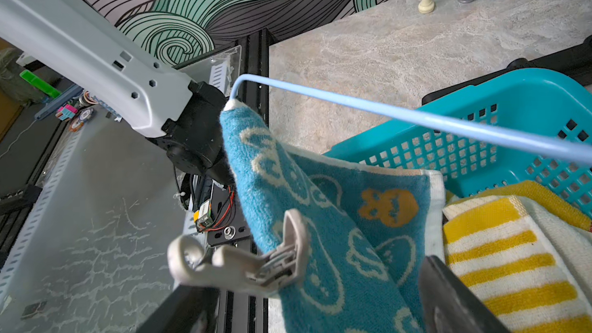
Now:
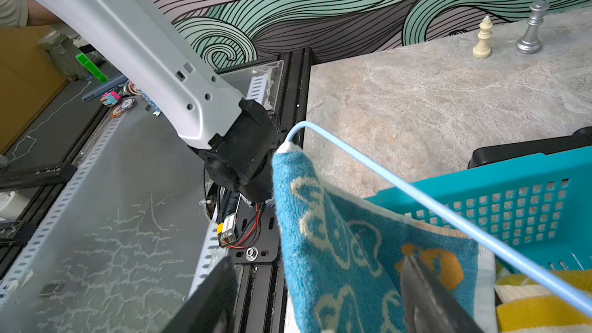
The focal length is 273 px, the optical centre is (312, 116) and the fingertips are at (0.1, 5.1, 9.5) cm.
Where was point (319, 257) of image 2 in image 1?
[274, 191]
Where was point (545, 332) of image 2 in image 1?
[480, 235]
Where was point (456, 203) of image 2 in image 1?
[404, 143]
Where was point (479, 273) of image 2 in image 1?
[431, 202]
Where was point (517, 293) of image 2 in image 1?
[458, 209]
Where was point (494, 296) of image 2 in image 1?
[442, 217]
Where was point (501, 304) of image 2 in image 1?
[447, 222]
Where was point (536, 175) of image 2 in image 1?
[468, 105]
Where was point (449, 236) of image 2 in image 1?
[403, 175]
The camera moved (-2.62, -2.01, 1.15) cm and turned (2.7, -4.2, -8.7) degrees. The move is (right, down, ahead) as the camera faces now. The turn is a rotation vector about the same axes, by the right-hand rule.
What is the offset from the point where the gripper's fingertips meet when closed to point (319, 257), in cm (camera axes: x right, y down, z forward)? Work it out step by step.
Match in image 1: (274, 191)
Lens distortion: small
With the camera's turn undone = (274, 191) rotated by (-2.7, 4.2, 8.7) degrees = (282, 199)
Shift in y = 199 − 257 = -58 px
Pixels from centre = 199 − 116 = 83 px
Depth = (focal length × move down − pixels from centre × move ahead) ÷ shift = (273 × (-2.01) − 83 × 1.15) ÷ (-58) = (-548.73 − 95.45) ÷ (-58) = -644.18 ÷ (-58) = 11.1 cm
Right of the camera ≈ 0.3 cm
Down from the camera ≈ 5.3 cm
From the fingertips = (right, down, depth) − fingertips = (0.3, 5.3, 11.1) − (0.1, 5.1, 9.5) = (0.2, 0.2, 1.6) cm
Between the fingers? maybe
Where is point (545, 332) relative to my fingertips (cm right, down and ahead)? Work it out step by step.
Match in image 1: (480, 235)
Lens distortion: small
With the camera's turn undone = (480, 235) rotated by (-2.7, 4.2, 8.7) degrees = (491, 285)
Shift in x = 491 − 545 = -54 px
Pixels from centre = 491 − 312 = 179 px
Depth = (focal length × move right − pixels from centre × move ahead) ÷ shift = (273 × (-2.62) − 179 × 1.15) ÷ (-54) = (-715.26 − 205.85) ÷ (-54) = -921.11 ÷ (-54) = 17.1 cm
Right of the camera ≈ 14.6 cm
Down from the camera ≈ 12.7 cm
From the fingertips = (right, down, depth) − fingertips = (14.6, 12.7, 17.1) − (0.1, 5.1, 9.5) = (14.5, 7.6, 7.6) cm
Between the fingers? no
